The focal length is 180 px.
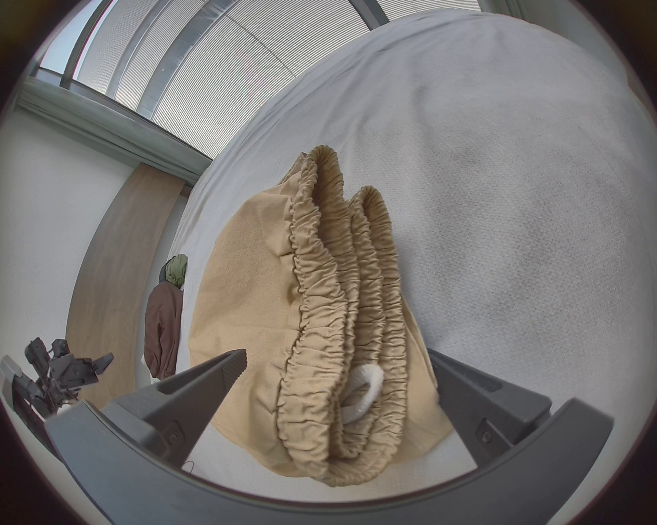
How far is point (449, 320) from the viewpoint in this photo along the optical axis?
0.078 metres

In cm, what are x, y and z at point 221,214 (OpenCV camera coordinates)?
(-23.8, -10.7, 35.3)

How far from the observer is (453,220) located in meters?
0.089

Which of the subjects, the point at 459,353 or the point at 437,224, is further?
the point at 437,224

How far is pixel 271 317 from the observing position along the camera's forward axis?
0.124m

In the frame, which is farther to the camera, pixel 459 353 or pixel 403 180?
pixel 403 180

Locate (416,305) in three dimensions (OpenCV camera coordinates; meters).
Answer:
(0.049, 0.024, 0.091)

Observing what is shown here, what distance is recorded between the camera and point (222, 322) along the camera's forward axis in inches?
5.65

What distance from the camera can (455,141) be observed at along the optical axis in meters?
0.096

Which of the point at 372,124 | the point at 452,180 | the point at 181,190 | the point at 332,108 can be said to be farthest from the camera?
the point at 181,190

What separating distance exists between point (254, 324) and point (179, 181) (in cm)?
149.8

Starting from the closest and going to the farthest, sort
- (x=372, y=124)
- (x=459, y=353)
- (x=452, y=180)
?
(x=459, y=353) < (x=452, y=180) < (x=372, y=124)

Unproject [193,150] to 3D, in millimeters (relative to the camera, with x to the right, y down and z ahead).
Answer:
(-924, -774, 910)

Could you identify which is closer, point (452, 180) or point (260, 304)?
point (452, 180)

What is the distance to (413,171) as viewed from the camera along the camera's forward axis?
112 mm

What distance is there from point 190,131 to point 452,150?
4.839 ft

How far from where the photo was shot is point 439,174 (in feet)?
0.324

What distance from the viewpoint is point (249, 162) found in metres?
0.354

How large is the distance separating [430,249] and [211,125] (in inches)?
55.93

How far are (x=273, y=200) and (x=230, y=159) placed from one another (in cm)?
58.0

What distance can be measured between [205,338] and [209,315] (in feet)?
0.077

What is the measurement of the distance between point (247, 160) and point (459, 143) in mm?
430

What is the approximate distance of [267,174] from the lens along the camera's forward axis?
26.4 centimetres
